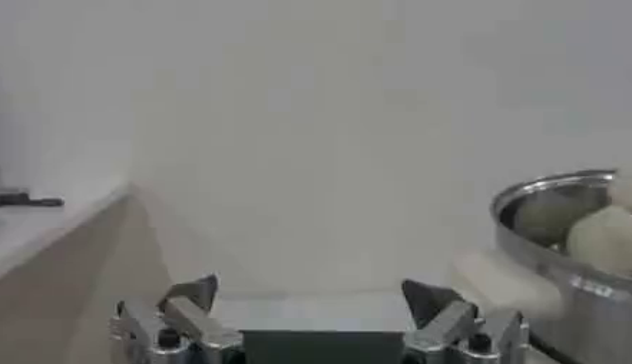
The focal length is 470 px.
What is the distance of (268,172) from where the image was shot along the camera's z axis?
71.5 centimetres

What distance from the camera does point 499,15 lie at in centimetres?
64.8

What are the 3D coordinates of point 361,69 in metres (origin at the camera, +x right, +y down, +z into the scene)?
(0.064, -0.161, 0.677)

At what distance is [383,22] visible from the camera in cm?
66.1

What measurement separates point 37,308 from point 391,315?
59.6 cm

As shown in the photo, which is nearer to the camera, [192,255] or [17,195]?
[17,195]

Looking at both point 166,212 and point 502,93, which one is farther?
point 166,212

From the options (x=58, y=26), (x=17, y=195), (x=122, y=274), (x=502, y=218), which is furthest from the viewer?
(x=122, y=274)

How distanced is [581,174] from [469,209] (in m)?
0.24

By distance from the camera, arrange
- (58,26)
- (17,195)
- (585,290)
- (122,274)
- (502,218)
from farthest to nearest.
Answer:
(122,274)
(58,26)
(17,195)
(502,218)
(585,290)

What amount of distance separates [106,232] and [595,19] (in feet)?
2.55

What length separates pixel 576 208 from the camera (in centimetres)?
47.2

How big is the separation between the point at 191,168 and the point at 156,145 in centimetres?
6.4

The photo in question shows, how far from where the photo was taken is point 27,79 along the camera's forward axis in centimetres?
70.7

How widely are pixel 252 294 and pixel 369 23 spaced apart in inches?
17.61

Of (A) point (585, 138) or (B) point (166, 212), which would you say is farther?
(B) point (166, 212)

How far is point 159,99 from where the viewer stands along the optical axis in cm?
70.2

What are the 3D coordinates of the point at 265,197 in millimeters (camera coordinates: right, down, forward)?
(-78, 22, 723)

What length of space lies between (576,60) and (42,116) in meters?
0.79

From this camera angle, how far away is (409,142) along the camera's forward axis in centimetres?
69.4

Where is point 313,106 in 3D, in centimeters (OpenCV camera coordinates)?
(-0.6, -11.1, 69.1)

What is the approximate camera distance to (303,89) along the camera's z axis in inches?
27.06

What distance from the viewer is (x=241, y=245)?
29.17 inches
